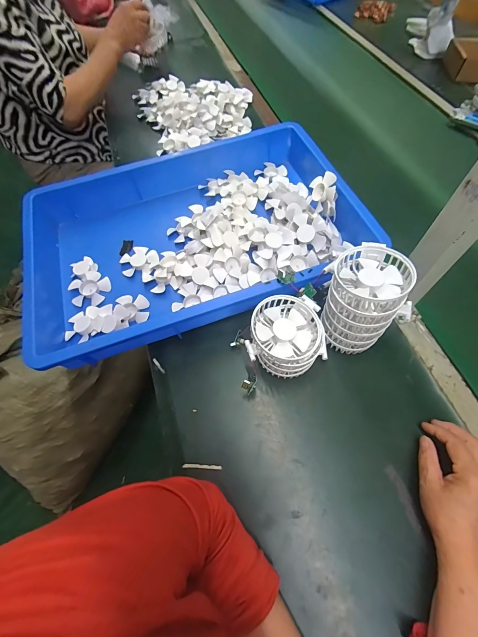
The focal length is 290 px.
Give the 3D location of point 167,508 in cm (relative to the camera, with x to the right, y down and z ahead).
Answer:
(-6.2, 16.4, 24.5)

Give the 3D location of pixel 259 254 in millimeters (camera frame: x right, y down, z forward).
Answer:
(33, -107, 475)

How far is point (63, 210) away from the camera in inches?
22.10

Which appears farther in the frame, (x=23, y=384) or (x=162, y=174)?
(x=23, y=384)

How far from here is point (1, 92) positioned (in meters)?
0.682

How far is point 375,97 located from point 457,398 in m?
0.753

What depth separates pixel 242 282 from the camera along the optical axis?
48.3cm

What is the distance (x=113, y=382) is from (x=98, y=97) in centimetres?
78.5

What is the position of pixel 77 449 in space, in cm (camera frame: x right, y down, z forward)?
(-48.6, 39.4, 85.6)

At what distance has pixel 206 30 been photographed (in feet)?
3.063

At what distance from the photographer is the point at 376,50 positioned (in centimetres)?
84.9

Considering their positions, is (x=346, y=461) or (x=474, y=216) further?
(x=346, y=461)

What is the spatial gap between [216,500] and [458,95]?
1.054 m

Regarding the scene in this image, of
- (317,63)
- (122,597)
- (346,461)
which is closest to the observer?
(122,597)

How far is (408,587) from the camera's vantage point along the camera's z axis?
0.324 m

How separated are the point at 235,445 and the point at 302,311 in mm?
212

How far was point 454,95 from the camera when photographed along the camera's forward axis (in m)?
0.732

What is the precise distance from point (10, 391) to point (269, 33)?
4.315 feet

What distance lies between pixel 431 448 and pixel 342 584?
0.626 ft

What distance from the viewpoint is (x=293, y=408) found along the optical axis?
1.379 feet

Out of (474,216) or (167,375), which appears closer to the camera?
(474,216)

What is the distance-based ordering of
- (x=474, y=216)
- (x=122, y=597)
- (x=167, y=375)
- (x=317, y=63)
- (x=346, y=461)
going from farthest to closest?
(x=317, y=63)
(x=167, y=375)
(x=346, y=461)
(x=474, y=216)
(x=122, y=597)

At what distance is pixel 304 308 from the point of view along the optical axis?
383 millimetres
